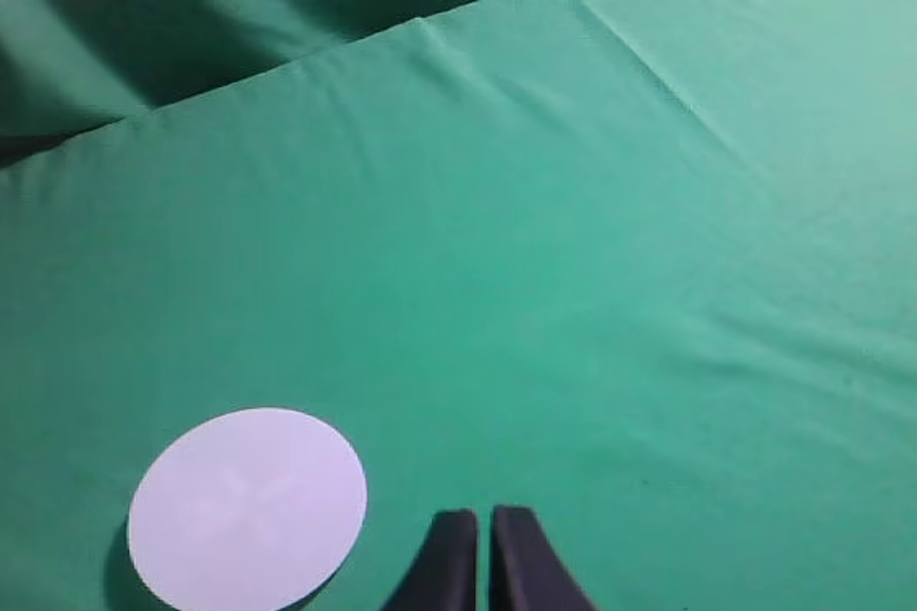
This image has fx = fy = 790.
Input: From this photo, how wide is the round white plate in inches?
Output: 4.5 inches.
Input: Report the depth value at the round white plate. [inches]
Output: 15.8 inches.
